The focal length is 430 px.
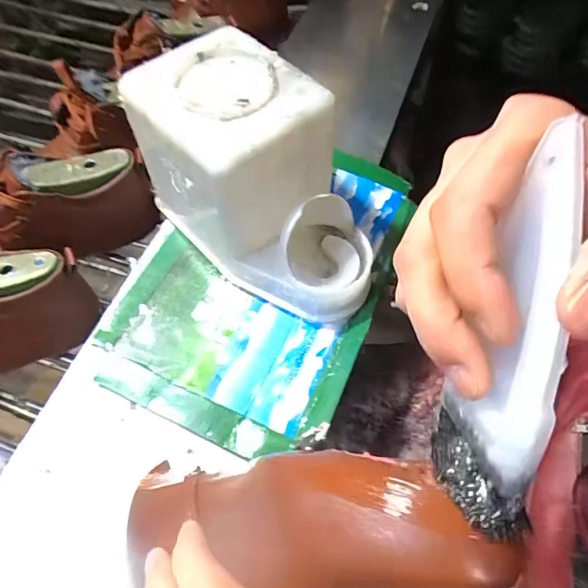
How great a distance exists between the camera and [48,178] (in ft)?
1.43

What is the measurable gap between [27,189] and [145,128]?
0.489ft

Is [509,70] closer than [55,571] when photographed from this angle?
No

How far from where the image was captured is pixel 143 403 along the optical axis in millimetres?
388

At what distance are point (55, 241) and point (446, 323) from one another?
0.47m

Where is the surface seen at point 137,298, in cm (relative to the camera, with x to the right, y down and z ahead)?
(-16.0, 0.4, 43.9)

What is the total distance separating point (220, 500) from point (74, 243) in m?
0.39

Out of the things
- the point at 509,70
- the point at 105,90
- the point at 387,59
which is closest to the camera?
the point at 105,90

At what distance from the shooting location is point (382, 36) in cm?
100.4

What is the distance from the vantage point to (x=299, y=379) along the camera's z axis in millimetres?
401

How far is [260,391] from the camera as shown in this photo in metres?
0.40

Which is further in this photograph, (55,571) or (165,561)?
(55,571)

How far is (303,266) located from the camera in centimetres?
41.7

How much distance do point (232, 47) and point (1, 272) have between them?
11.50 inches

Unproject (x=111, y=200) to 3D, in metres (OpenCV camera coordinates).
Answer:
(-0.202, -0.103, 0.474)

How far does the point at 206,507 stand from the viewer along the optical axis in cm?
23.6

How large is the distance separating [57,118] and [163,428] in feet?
1.39

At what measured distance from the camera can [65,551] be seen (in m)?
0.34

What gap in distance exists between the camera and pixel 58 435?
38.3 cm

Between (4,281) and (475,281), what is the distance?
40.9 centimetres

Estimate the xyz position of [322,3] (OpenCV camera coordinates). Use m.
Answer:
(0.055, -0.556, 0.821)

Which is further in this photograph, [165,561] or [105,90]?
[105,90]

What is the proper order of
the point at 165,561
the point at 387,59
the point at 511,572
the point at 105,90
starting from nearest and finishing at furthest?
the point at 511,572, the point at 165,561, the point at 105,90, the point at 387,59
